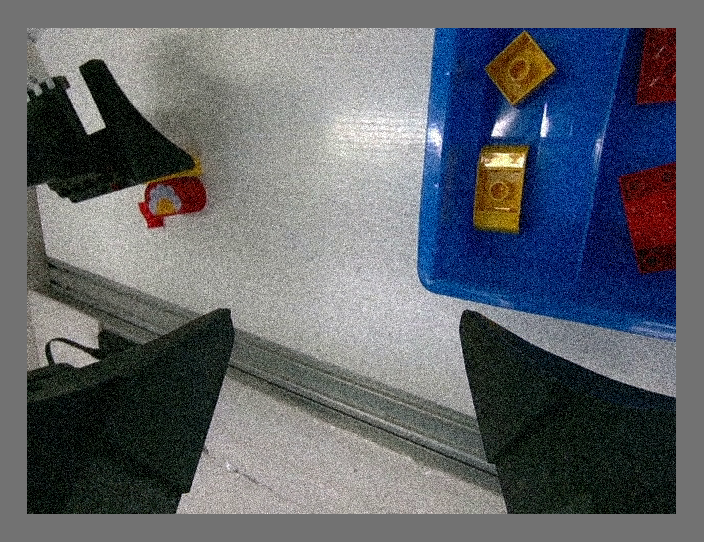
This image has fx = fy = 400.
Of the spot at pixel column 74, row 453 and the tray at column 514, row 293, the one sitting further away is the tray at column 514, row 293.
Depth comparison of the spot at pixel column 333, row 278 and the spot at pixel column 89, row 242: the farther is the spot at pixel column 89, row 242.
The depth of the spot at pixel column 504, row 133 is 11.1 inches.
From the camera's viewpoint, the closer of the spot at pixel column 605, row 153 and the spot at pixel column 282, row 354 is the spot at pixel column 605, row 153.
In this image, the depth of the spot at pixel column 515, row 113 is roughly 10.8 inches.
